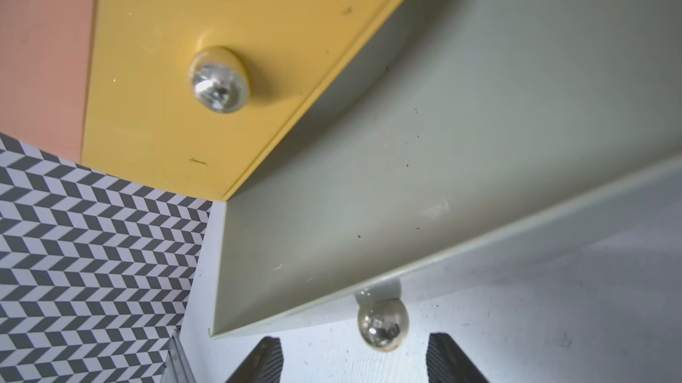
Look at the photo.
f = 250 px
**If the image were flipped top to bottom before planning, on which side, left or right, would the drawer knob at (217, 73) appear?**
Left

**After a pan to centre the drawer knob that stops halfway, on which side of centre does the drawer knob remain, left or right?**
Left

